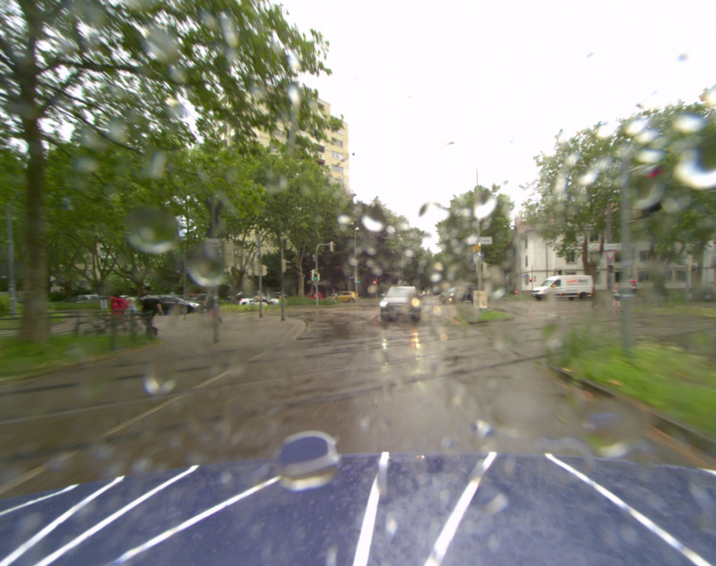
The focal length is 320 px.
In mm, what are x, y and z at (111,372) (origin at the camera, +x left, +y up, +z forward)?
(5306, -1949, 7393)

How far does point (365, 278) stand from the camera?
59.6 meters

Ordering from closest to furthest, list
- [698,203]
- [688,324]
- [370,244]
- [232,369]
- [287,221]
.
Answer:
1. [232,369]
2. [688,324]
3. [698,203]
4. [287,221]
5. [370,244]

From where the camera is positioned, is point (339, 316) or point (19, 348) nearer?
point (19, 348)

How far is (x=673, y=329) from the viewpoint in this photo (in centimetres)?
947

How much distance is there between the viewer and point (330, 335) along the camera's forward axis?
1147 centimetres

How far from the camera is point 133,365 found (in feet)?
26.2

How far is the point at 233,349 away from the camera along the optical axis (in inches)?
378

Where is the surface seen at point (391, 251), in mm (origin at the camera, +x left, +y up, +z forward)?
(-6288, 5498, 56333)

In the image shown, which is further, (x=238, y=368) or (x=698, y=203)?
(x=698, y=203)

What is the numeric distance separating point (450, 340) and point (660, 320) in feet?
32.2

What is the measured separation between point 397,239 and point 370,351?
1897 inches

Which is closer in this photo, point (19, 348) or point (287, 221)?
point (19, 348)

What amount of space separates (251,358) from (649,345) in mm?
8218

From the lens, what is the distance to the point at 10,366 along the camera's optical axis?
304 inches

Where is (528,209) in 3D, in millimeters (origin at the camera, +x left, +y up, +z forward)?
(-20666, 8850, 36880)

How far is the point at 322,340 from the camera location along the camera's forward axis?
34.9ft

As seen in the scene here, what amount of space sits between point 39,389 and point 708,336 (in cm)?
1553

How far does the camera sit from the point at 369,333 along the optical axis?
11852 millimetres

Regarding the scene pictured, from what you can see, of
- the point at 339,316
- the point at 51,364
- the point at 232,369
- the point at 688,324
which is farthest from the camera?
the point at 339,316

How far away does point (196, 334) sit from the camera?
42.7 feet

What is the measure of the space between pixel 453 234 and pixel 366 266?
17.0m

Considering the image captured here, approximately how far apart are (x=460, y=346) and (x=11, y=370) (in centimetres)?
994
